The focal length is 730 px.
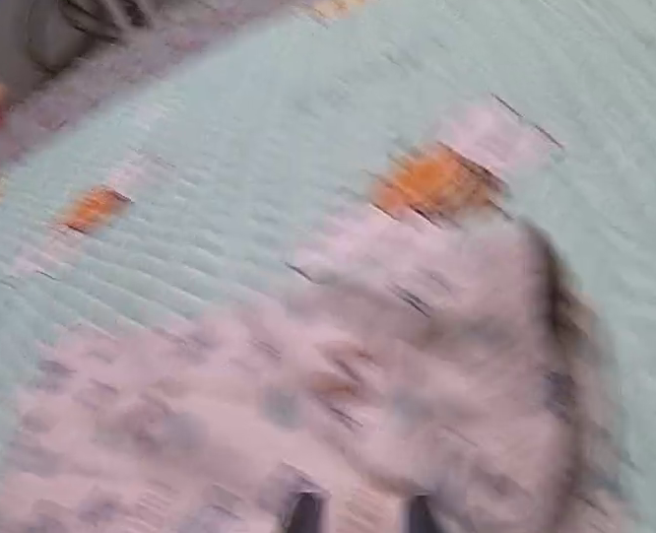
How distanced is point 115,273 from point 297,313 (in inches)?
10.47

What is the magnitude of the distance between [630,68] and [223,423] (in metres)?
0.289

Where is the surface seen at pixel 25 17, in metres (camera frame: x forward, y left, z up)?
(2.578, 1.178, 0.986)

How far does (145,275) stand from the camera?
0.464m

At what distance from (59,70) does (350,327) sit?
2.807 metres

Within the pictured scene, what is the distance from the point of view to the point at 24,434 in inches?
12.11

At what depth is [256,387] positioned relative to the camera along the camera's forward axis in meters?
0.246

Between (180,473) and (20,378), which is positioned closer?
(180,473)

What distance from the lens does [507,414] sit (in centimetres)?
17.7

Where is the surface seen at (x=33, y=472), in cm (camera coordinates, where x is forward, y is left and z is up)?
(27.8, 12.3, -8.2)

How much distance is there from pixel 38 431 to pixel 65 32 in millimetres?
2662

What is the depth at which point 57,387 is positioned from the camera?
0.326 metres

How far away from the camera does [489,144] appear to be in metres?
0.372

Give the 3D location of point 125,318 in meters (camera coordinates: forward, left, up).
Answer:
(0.426, 0.121, -0.029)

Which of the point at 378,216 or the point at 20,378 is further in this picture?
the point at 20,378

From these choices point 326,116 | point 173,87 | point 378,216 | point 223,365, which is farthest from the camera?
point 173,87

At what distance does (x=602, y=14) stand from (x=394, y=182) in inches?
8.01

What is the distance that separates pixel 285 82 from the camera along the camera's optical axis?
0.666 m

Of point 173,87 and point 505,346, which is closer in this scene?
point 505,346

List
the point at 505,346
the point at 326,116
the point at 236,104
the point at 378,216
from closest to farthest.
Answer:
the point at 505,346 < the point at 378,216 < the point at 326,116 < the point at 236,104

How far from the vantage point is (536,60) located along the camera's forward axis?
1.421 feet

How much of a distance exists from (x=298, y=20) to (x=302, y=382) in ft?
2.353

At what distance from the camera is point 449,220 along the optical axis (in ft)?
1.086
